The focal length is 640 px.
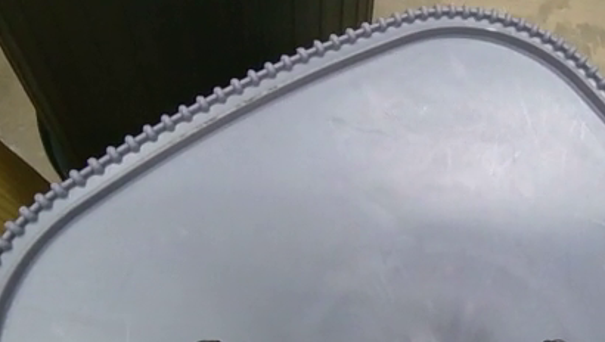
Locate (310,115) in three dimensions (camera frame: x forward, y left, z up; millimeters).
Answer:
(180, -3, 15)

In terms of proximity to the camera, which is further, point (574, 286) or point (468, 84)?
point (468, 84)

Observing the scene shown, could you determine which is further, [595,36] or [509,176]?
[595,36]

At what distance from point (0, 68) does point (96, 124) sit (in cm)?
22.2

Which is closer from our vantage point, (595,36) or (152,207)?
(152,207)

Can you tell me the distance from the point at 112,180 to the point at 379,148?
0.226ft

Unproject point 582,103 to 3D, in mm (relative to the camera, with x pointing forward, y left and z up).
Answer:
(186, -85, 21)

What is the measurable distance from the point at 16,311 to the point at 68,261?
16 millimetres

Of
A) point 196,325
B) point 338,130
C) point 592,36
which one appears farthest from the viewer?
point 592,36

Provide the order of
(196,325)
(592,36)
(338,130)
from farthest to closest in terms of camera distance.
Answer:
(592,36) > (338,130) > (196,325)

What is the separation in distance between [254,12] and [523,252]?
0.145m

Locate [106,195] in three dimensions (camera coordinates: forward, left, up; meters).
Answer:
(0.169, 0.047, -0.007)

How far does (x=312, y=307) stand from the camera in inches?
6.31

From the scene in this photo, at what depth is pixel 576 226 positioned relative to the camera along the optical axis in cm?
17.1

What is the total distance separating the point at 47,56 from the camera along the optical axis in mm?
297

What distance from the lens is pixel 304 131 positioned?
0.179m

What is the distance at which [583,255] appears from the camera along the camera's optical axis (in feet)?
0.549

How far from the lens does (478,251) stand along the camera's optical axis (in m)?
0.167

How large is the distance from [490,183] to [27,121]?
41.4 cm

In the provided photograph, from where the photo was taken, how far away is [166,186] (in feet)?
0.560

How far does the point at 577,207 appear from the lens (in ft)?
0.568

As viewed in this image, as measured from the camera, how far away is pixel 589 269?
0.166 meters
